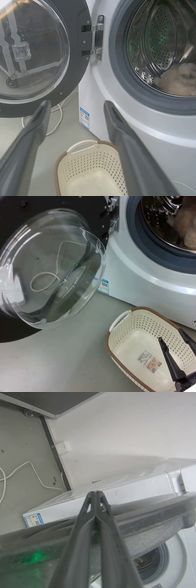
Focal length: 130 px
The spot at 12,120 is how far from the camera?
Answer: 76 cm
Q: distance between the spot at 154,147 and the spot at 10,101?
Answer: 45 cm
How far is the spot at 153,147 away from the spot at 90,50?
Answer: 37 cm
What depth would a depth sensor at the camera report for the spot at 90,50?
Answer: 45 cm
